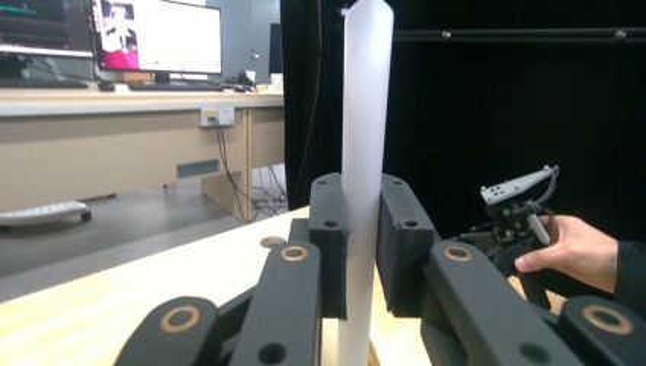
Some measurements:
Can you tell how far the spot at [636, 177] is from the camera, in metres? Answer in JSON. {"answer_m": 0.912}
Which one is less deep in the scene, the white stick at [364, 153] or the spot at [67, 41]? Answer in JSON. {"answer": "white stick at [364, 153]"}
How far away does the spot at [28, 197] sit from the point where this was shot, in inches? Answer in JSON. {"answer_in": 47.3}
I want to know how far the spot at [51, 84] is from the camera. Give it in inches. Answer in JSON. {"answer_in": 53.9}
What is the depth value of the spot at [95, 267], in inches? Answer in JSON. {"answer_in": 55.4}
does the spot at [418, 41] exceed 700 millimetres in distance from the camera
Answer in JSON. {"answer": true}
